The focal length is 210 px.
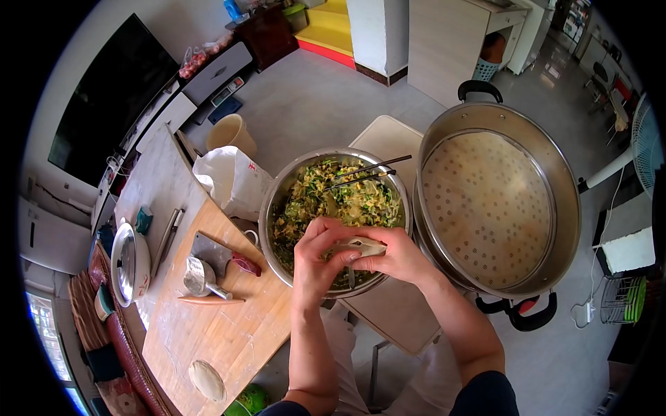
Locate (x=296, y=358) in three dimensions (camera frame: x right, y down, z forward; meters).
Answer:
(-0.082, 0.241, 0.299)

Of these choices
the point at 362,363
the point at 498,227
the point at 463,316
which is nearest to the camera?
the point at 463,316

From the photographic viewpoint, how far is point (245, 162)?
661 millimetres

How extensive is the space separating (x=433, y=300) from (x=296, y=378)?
27.5 cm

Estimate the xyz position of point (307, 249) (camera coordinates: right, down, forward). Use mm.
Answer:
(-51, 43, 285)

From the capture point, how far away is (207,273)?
48.0 cm

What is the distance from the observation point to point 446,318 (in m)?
0.285

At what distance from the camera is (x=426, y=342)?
1.427 feet

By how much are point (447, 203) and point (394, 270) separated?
0.523 ft

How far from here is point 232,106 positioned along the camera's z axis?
4.352 feet

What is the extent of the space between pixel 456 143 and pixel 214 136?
1265 mm

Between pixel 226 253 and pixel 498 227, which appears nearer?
pixel 498 227

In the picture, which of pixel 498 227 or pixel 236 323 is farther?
pixel 236 323

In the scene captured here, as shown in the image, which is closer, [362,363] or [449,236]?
[449,236]

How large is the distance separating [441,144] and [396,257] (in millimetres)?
248

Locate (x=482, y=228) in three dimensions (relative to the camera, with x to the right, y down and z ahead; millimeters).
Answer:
(247, 19, 327)

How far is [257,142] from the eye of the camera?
1.192 meters

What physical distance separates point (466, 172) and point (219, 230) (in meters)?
0.663

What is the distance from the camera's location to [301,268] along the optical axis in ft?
0.937

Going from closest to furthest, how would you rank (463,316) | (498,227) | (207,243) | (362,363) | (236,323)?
(463,316)
(498,227)
(236,323)
(207,243)
(362,363)

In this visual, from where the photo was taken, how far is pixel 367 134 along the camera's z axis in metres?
0.601

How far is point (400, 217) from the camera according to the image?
456 millimetres

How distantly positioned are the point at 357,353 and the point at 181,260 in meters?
0.857
